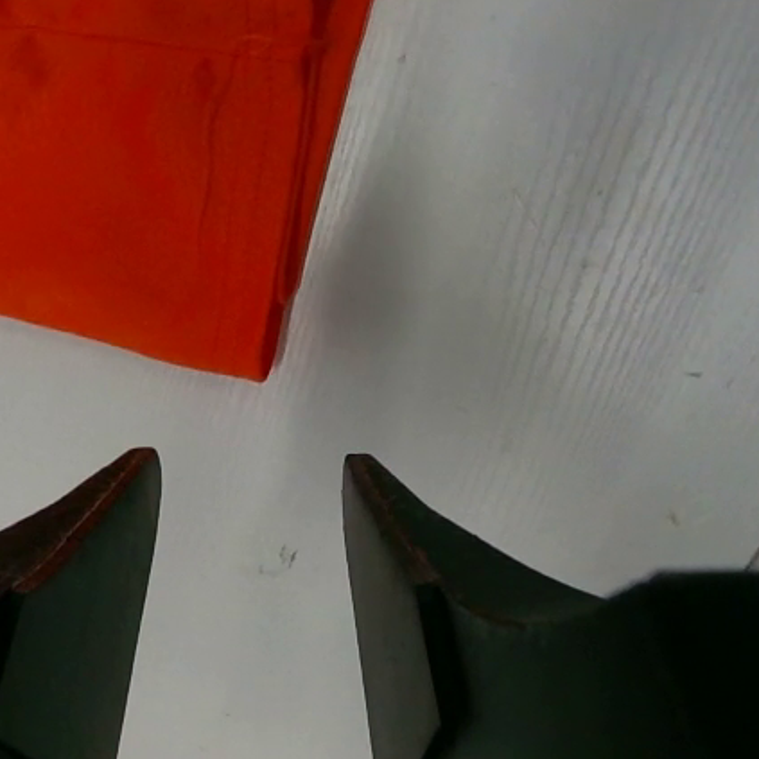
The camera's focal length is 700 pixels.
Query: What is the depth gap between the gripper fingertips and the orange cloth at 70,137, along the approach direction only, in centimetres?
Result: Around 10.5 cm forward.
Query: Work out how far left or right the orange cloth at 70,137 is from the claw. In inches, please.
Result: Estimate: 2.2 in left.
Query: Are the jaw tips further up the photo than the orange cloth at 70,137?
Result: No.
